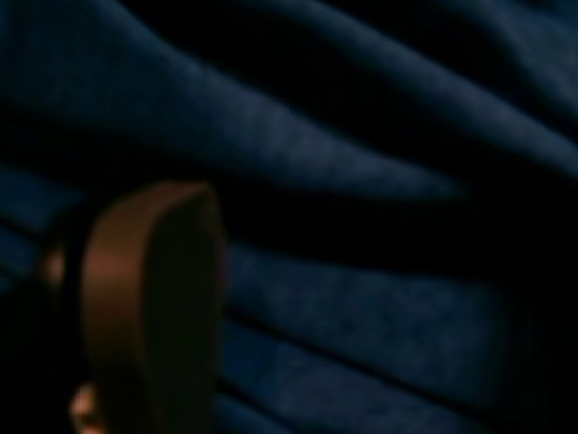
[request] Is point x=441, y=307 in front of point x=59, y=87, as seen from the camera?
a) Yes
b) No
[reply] a
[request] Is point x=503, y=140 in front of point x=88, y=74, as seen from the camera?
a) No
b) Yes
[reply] b
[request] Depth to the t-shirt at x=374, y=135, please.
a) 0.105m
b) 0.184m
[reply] a
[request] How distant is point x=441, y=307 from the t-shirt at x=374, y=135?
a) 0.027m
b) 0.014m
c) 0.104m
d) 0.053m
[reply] a
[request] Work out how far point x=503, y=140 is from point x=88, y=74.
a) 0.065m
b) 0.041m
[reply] a
